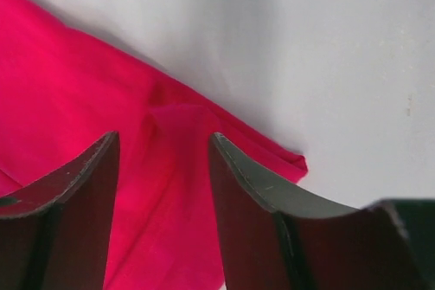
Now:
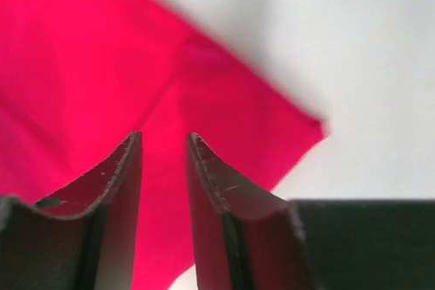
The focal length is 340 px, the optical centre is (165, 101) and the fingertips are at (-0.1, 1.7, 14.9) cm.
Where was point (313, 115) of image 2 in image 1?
[292, 152]
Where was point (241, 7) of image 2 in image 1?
[203, 52]
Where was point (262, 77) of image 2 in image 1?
[238, 117]
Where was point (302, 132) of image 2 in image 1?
[282, 168]
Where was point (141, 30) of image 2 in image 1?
[108, 81]
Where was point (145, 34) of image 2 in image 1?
[113, 84]
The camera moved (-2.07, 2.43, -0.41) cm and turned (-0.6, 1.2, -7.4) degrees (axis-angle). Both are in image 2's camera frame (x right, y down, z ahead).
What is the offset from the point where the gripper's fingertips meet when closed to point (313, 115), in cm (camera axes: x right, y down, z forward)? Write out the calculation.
Same point in image 1: (292, 152)
Lens distortion: small
Without the rotation = (292, 152) rotated by (0.6, -1.2, 7.4) degrees = (276, 163)
Disparity in y = 163 - 115 = 48 px
Pixels from centre = 163 - 101 = 62 px
Depth = (focal length * move down - pixels from centre * move ahead) / disparity = (340 * 2.43 - 62 * (-0.41)) / 48 = (826.2 - (-25.42)) / 48 = 851.62 / 48 = 17.7 cm
Right of the camera = (x - centre x) * depth / focal length = (313 - 165) * 17.7 / 340 = 7.7 cm
Down from the camera = (y - centre y) * depth / focal length = (115 - 101) * 17.7 / 340 = 0.7 cm
From the fingertips = (right, down, depth) - fingertips = (7.7, 0.7, 17.7) - (-0.1, 1.7, 14.9) = (7.8, -1.0, 2.8) cm
Between the fingers? no
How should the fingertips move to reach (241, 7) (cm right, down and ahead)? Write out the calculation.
Same point in image 1: (203, 52)
Lens distortion: small
Without the rotation = (203, 52) rotated by (0.6, -1.2, 7.4) degrees = (202, 53)
Disparity in y = 53 - 7 = 46 px
Pixels from centre = 53 - 101 = -48 px
Depth = (focal length * move down - pixels from centre * move ahead) / disparity = (340 * 2.43 - (-48) * (-0.41)) / 46 = (826.2 - 19.68) / 46 = 806.52 / 46 = 17.5 cm
Right of the camera = (x - centre x) * depth / focal length = (241 - 165) * 17.5 / 340 = 3.9 cm
Down from the camera = (y - centre y) * depth / focal length = (7 - 101) * 17.5 / 340 = -4.8 cm
From the fingertips = (right, down, depth) - fingertips = (3.9, -4.8, 17.5) - (-0.1, 1.7, 14.9) = (4.0, -6.5, 2.6) cm
Between the fingers? no
